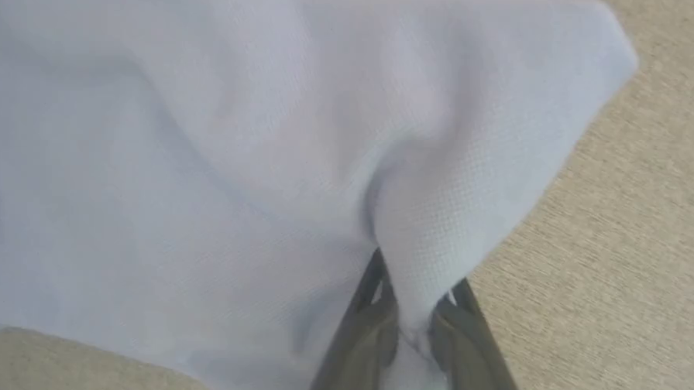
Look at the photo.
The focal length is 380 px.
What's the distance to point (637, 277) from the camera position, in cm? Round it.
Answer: 15 cm
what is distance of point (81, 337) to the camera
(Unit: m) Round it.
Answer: 0.16 m
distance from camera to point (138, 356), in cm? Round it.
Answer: 16 cm
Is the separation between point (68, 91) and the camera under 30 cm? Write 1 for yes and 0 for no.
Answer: 1
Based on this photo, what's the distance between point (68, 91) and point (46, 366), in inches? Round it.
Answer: 4 in
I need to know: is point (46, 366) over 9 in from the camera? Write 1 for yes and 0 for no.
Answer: 0
